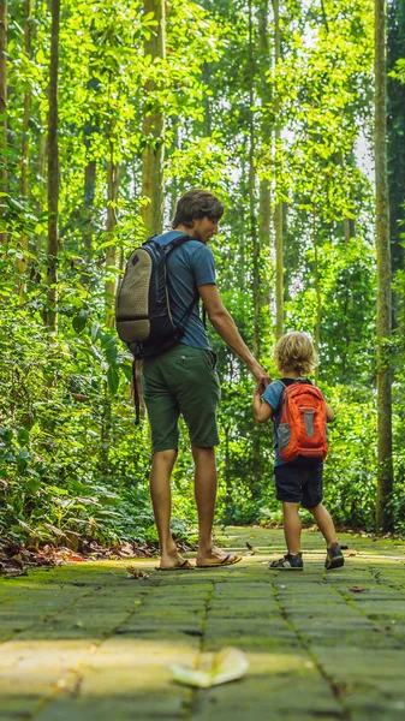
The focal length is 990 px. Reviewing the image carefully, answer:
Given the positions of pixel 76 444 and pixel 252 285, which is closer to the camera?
pixel 76 444

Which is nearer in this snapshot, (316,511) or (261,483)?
(316,511)

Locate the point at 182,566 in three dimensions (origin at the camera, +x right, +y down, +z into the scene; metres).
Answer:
(-0.12, 1.23, 5.93)

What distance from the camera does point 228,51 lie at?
2967cm

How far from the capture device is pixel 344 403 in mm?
20031

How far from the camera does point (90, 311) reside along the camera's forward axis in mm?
7160

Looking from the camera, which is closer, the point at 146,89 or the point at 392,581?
the point at 392,581

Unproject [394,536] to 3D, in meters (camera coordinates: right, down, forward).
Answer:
(2.42, 2.22, 12.52)

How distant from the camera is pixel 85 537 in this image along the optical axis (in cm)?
765

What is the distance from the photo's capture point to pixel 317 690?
237 cm

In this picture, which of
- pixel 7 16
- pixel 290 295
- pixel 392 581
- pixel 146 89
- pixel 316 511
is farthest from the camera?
pixel 290 295

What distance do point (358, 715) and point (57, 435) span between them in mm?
5299

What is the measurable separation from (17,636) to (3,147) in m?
4.78

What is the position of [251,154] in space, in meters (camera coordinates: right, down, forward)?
(1.19, -4.99, 24.08)

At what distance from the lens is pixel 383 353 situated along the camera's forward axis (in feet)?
42.5

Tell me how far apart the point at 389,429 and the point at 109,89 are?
6.19 m

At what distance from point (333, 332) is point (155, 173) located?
2072 centimetres

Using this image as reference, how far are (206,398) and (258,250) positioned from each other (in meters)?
19.7

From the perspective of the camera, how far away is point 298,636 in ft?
10.5

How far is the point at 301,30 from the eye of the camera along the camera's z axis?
3081 cm

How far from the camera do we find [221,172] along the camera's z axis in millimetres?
18812

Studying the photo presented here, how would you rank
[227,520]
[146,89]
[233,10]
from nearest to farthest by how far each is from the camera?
[146,89] → [227,520] → [233,10]

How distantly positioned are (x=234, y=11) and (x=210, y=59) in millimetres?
15411
